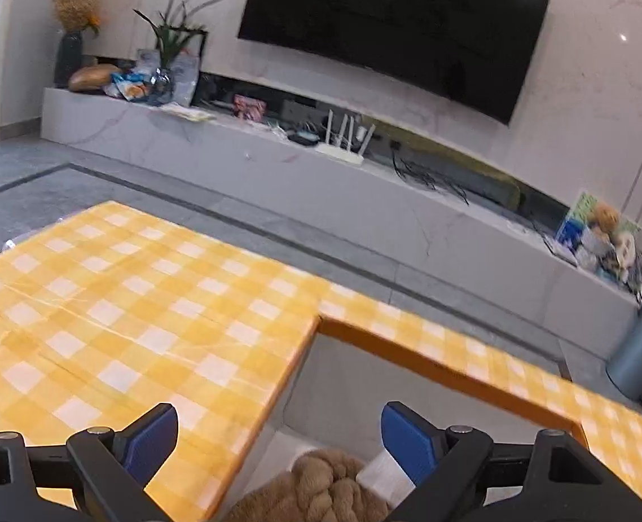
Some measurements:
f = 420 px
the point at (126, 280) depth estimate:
42.2 cm
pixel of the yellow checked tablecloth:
(62, 327)
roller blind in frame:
No
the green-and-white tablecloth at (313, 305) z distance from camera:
Not in frame
